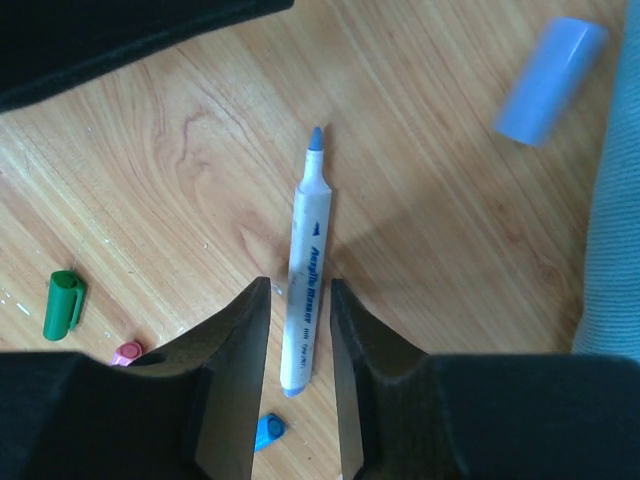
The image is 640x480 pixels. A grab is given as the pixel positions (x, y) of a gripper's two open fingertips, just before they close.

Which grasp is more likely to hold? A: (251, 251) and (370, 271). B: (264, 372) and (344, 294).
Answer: A

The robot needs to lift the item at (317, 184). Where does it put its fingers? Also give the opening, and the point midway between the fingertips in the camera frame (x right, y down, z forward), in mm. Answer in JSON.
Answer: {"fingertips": [[252, 269], [359, 311]], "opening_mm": 45, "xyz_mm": [-5, 21, 153]}

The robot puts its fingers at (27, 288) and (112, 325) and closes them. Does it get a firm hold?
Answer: Yes

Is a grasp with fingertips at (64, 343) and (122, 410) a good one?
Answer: No

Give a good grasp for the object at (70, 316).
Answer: [[39, 287], [100, 322]]

